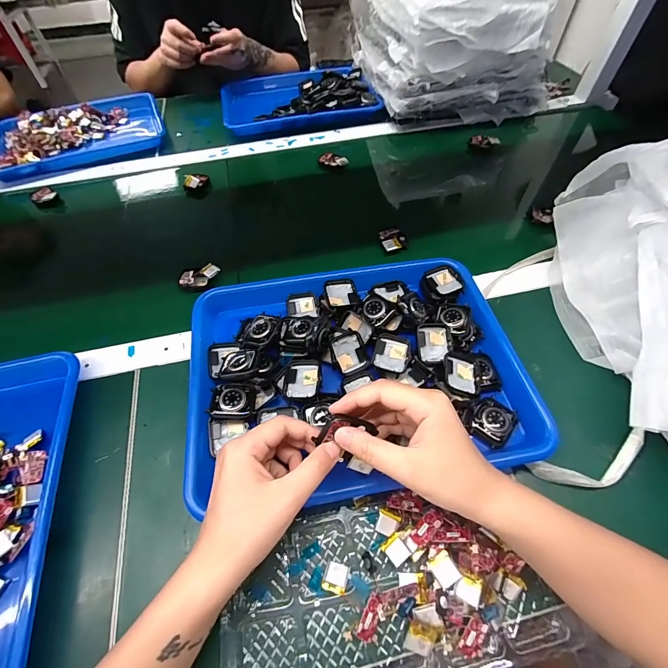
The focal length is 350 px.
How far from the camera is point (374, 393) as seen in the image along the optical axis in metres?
0.261

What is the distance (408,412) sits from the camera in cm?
25.6

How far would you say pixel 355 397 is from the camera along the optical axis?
0.265 m

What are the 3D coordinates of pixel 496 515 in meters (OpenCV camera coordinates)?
(0.107, 0.120, 0.244)

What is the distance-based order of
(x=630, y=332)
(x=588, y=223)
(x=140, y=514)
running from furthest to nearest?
(x=588, y=223), (x=630, y=332), (x=140, y=514)

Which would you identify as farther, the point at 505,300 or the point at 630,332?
the point at 505,300

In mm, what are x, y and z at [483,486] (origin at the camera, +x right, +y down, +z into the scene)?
(101, 104, 249)

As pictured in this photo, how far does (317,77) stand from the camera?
31.04 inches

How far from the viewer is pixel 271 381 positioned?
355 mm

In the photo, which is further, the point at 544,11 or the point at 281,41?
the point at 281,41

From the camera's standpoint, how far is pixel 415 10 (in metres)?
0.572

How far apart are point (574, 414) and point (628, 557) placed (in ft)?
0.502

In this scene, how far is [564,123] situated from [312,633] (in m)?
1.004

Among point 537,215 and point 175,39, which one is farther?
point 175,39

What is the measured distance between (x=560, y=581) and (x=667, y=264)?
297mm

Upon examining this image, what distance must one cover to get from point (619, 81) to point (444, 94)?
681 millimetres

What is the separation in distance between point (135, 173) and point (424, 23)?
56.7cm

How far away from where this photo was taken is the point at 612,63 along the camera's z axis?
0.675m

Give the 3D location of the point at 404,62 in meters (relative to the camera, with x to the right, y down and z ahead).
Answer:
(0.129, -0.501, 0.638)

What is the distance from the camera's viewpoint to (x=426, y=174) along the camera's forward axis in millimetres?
781

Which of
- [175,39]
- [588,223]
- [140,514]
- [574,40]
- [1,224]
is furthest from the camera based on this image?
[574,40]

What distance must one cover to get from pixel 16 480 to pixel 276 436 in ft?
0.849

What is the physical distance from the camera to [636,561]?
0.249 m
